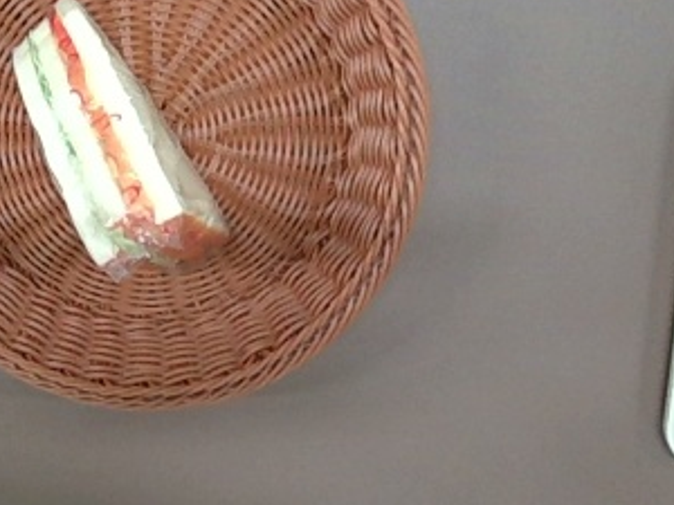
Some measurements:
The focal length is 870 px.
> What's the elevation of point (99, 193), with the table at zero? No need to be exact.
12 cm.
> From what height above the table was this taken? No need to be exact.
51 cm.
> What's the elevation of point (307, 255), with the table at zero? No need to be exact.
2 cm.
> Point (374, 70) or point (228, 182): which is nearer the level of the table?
Point (228, 182).
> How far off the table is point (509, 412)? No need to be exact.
0 cm.
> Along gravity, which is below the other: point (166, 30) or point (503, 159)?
Point (503, 159).
